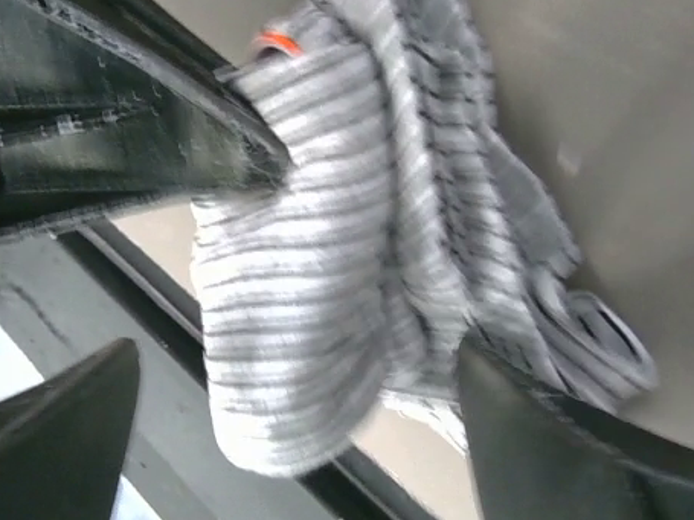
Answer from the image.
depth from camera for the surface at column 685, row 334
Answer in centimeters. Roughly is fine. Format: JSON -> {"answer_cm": 13}
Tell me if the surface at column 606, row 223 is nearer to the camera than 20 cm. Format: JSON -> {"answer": true}
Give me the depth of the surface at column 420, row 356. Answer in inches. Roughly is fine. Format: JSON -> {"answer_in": 6}
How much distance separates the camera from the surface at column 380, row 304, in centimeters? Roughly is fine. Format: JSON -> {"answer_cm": 14}
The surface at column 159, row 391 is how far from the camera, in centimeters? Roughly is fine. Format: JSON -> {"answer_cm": 28}
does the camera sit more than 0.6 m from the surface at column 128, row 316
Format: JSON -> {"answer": false}
